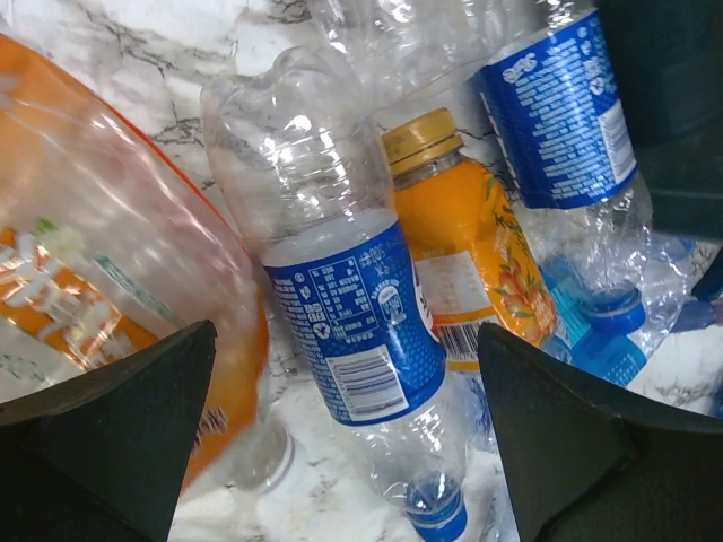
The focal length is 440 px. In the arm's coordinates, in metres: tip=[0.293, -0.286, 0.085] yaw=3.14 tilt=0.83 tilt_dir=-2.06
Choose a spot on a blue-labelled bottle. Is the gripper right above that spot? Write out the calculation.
Blue-labelled bottle: at (297, 158)
Spot straight below the gripper: (325, 320)
Error right in the picture: about -0.009 m
Error up in the picture: about 0.058 m
Picture right, in the arm's axes = (cos(yaw), sin(yaw)) = (cos(3.14), sin(3.14)) = (-1.000, 0.002)
Picture up, in the arm's axes = (-sin(yaw), cos(yaw)) = (-0.002, -1.000)
Move = error right * picture right + error up * picture up = -0.009 * (-1.000, 0.002) + 0.058 * (-0.002, -1.000) = (0.009, -0.058) m
Goal = tip + move = (0.293, -0.286) + (0.009, -0.058) = (0.302, -0.344) m
Distance to move = sqrt(0.009^2 + (-0.058)^2) = 0.059 m
Lined up (within 0.02 m)? 0.059 >= 0.02, so no
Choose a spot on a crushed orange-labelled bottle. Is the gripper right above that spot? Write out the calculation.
Crushed orange-labelled bottle: at (478, 271)
Spot straight below the gripper: (325, 320)
Error right in the picture: about 0.063 m
Error up in the picture: about 0.015 m
Picture right, in the arm's axes = (cos(yaw), sin(yaw)) = (cos(3.14), sin(3.14)) = (-1.000, 0.002)
Picture up, in the arm's axes = (-sin(yaw), cos(yaw)) = (-0.002, -1.000)
Move = error right * picture right + error up * picture up = 0.063 * (-1.000, 0.002) + 0.015 * (-0.002, -1.000) = (-0.063, -0.015) m
Goal = tip + move = (0.293, -0.286) + (-0.063, -0.015) = (0.230, -0.301) m
Distance to move = sqrt((-0.063)^2 + (-0.015)^2) = 0.065 m
Lined up (within 0.02 m)? 0.065 >= 0.02, so no
